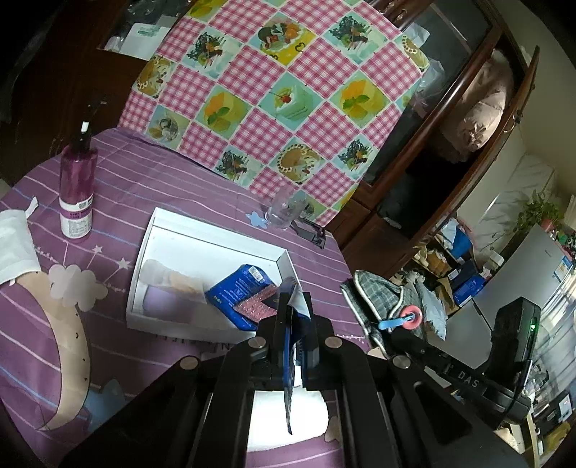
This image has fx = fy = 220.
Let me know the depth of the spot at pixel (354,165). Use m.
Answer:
I'd say 0.592 metres.
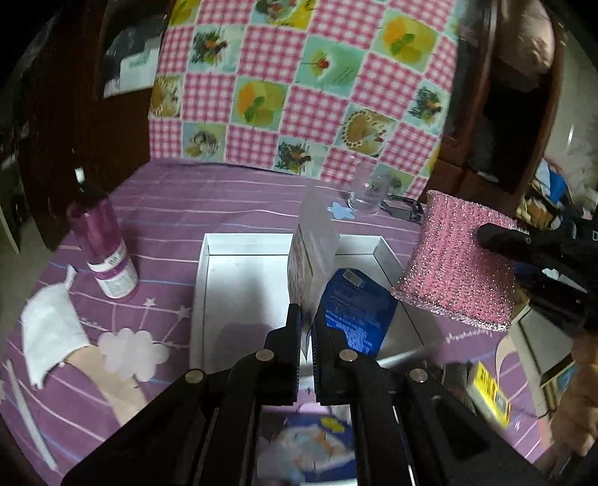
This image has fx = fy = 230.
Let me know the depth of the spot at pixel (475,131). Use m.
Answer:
I'd say 0.446 metres.
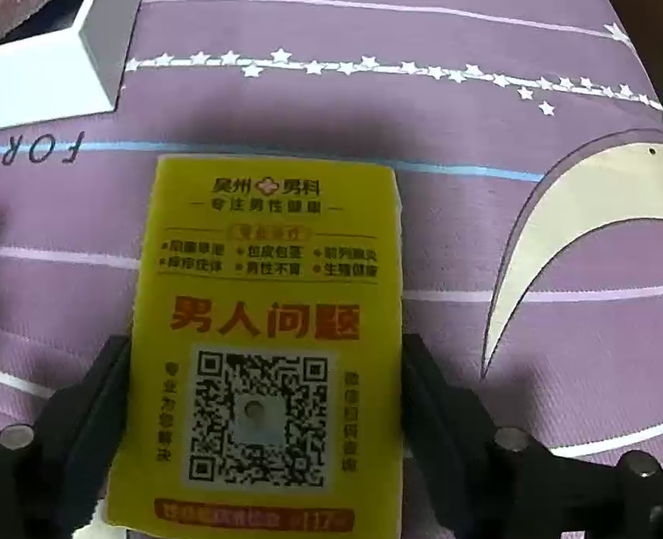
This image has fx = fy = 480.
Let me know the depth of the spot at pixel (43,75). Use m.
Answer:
I'd say 0.129 metres.
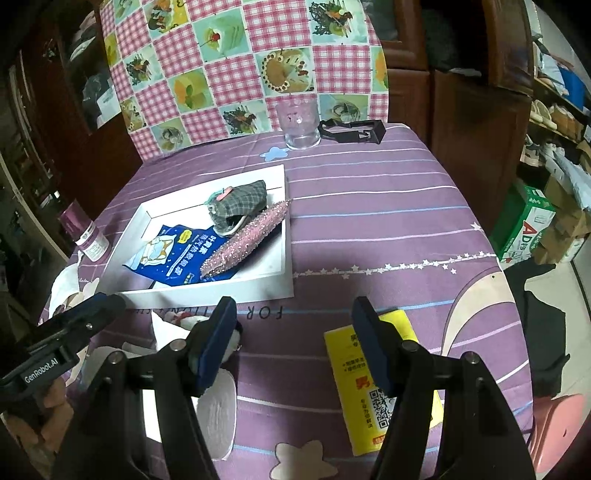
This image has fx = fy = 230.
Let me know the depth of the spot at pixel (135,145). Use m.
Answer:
I'd say 0.571 metres.
